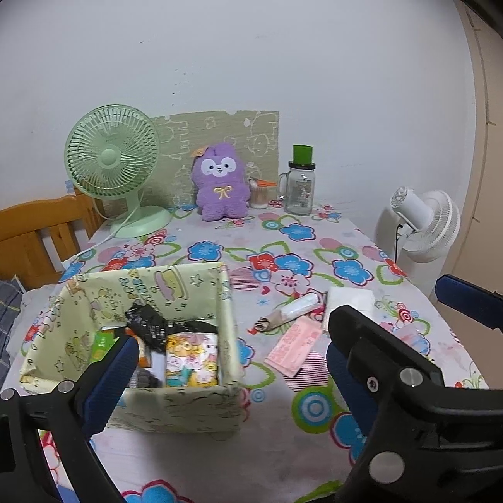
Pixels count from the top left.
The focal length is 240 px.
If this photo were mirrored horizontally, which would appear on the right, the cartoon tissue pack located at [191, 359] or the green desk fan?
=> the green desk fan
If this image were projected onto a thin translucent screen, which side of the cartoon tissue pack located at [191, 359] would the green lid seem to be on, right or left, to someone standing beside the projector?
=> right
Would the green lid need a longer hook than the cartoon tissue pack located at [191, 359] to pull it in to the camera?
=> yes
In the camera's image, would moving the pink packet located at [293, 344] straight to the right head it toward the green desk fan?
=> no
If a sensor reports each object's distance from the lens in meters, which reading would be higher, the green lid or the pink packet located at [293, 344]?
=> the green lid
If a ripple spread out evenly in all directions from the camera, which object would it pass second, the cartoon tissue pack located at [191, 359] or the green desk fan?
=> the green desk fan
